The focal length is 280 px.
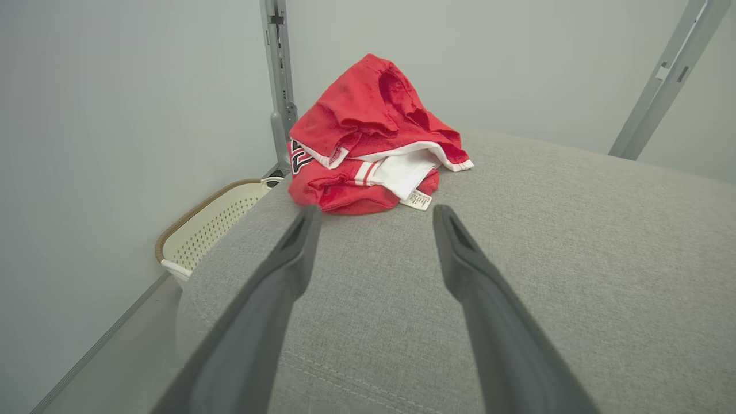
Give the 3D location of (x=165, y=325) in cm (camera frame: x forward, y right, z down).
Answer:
(54.1, -40.1, 25.6)

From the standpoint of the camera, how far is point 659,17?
555 millimetres

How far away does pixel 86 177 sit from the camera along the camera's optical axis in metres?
0.388

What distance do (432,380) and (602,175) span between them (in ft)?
1.265

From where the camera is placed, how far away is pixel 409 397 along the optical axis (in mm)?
191

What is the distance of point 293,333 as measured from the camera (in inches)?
8.56

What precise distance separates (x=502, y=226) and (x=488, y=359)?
0.259 m

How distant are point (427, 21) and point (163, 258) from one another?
0.795 metres

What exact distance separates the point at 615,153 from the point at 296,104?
96.1cm

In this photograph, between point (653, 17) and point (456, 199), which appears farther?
point (653, 17)

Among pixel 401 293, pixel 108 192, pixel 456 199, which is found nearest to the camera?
pixel 401 293

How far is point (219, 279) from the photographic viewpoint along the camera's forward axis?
0.255 m

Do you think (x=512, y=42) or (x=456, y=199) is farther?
(x=512, y=42)

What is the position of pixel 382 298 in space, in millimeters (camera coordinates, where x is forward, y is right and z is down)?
(232, 13, 84)

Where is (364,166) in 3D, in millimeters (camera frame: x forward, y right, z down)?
(319, -3, -36)

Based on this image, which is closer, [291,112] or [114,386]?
[114,386]

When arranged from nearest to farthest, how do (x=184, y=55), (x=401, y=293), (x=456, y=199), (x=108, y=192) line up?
1. (x=401, y=293)
2. (x=456, y=199)
3. (x=108, y=192)
4. (x=184, y=55)

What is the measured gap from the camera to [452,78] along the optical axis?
2.501 ft

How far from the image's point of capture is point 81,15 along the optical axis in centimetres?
34.0

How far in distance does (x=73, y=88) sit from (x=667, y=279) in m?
0.712

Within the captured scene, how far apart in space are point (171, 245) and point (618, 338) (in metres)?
0.660

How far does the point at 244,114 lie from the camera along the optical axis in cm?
72.2

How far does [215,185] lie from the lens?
66.4 centimetres
